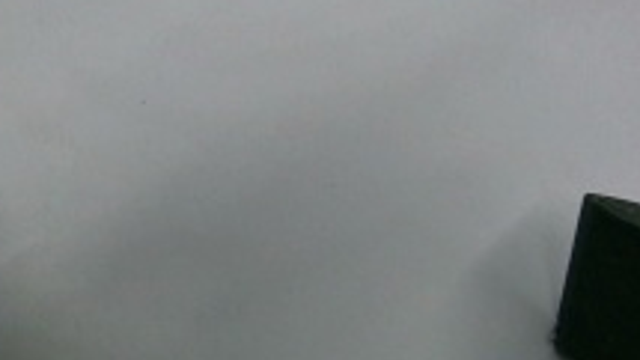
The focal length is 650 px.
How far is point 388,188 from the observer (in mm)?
117

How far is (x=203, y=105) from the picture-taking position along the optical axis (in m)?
0.118

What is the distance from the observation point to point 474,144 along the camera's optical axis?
0.405 ft

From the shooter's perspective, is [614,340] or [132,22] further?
[132,22]

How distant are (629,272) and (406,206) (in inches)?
1.47

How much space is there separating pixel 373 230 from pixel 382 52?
0.037m

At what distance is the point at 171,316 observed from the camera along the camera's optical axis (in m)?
0.100

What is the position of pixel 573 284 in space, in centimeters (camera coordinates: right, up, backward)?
(3.3, -1.4, -9.4)

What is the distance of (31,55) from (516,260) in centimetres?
9.5

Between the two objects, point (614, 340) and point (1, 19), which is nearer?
point (614, 340)

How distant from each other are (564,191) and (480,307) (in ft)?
0.091

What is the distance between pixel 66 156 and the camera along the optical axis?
10.9 cm

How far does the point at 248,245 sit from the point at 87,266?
27 millimetres

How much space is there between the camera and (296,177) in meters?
0.115

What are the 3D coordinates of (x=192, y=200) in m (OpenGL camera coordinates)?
(-0.022, -0.004, -0.109)

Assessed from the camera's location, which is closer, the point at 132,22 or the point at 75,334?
the point at 75,334

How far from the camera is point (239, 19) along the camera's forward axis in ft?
0.419

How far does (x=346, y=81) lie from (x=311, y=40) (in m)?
0.012

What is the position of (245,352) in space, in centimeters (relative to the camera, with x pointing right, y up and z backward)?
(-1.2, -2.7, -10.0)

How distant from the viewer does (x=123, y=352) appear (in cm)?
9.7

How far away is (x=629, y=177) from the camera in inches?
4.94
